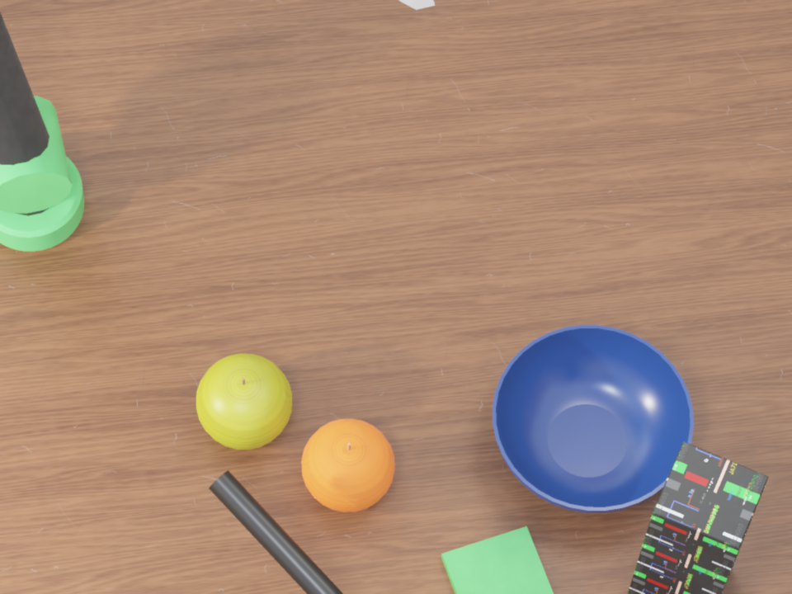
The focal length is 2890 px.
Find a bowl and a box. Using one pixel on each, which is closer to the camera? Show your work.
Bowl: at (591, 418), depth ≈ 248.8 cm
Box: at (697, 525), depth ≈ 223.1 cm
Depths: 223.1 < 248.8
Closer to the camera: box
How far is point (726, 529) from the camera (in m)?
2.230
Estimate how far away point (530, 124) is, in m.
2.615
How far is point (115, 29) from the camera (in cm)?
264.4
